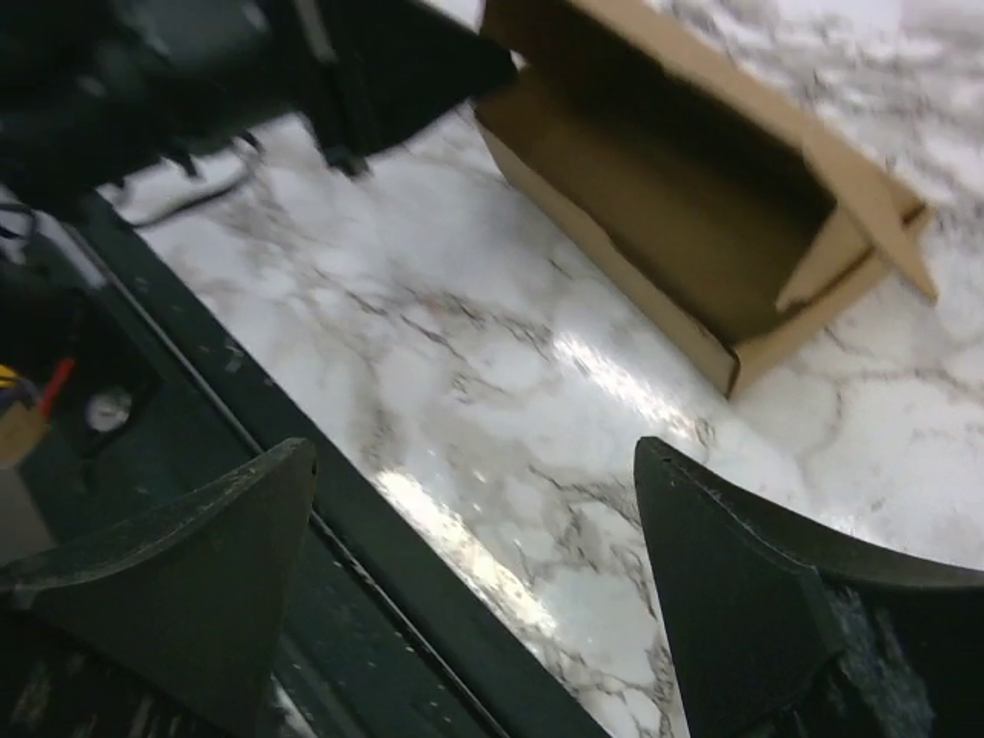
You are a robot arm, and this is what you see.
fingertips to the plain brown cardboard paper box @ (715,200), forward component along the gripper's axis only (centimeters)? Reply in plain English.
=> Looking down the gripper's axis, the fingertips are behind the plain brown cardboard paper box @ (715,200) by 17.3cm.
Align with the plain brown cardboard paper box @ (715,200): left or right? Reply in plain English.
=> In the photo, the plain brown cardboard paper box @ (715,200) is found to the right of the gripper.
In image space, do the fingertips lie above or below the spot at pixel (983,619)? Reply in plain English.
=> The fingertips appear above the spot at pixel (983,619) in the photo.
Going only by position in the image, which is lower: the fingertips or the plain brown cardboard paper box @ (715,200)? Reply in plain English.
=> The fingertips are lower in the image.
